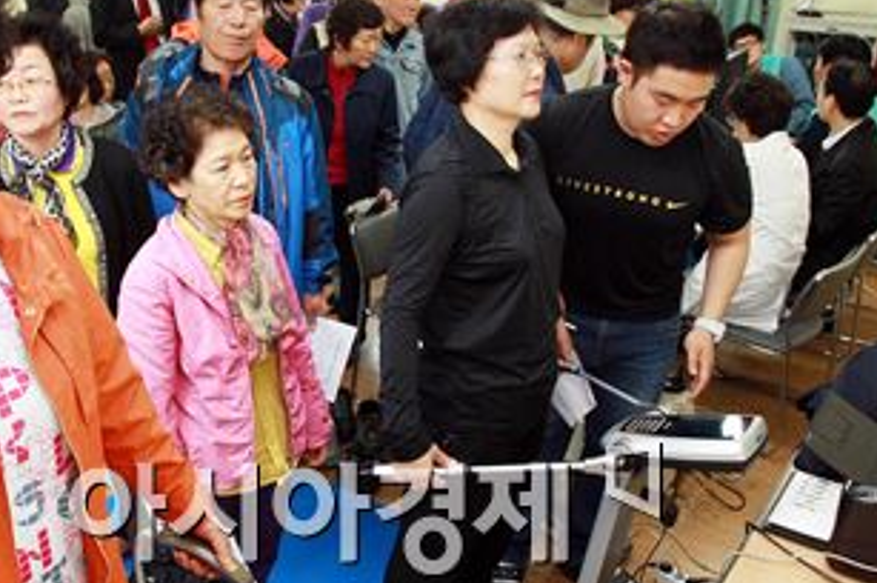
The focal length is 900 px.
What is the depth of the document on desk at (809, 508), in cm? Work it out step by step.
Endpoints: (768, 510), (835, 530)
Real size: about 13.1 cm
Apparent size = sqrt((835 - 768)^2 + (530 - 510)^2) = 70 px
Depth = focal length * real size / apparent size = 900 * 13.1 / 70 = 168.4 cm
